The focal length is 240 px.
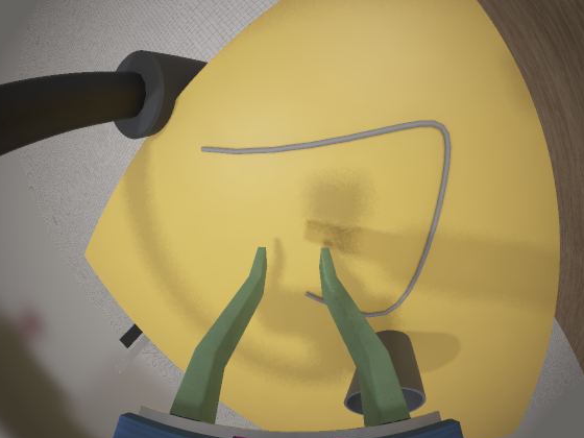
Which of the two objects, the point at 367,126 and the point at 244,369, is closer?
the point at 367,126

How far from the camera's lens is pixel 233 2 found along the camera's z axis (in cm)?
79.8

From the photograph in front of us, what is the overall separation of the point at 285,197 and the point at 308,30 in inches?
5.22

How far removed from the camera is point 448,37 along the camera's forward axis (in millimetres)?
108

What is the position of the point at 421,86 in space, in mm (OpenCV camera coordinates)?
(90, -91, 131)

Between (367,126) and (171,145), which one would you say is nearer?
(367,126)

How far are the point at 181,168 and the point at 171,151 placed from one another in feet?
0.067

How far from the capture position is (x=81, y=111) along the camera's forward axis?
0.112 metres

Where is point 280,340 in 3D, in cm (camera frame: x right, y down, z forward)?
(-1.4, 15.3, 27.6)

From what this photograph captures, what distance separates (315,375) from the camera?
0.964ft

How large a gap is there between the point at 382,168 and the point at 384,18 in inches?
4.41

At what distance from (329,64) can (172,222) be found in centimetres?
21.9

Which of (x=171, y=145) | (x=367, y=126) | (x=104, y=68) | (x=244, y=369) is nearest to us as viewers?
(x=367, y=126)

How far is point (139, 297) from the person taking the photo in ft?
1.144

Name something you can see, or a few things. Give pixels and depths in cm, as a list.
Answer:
- cup (403, 368): 17.0 cm

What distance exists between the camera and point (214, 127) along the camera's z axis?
7.30 inches

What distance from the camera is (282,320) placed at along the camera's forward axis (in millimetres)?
258

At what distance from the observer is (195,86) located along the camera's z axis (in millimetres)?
173
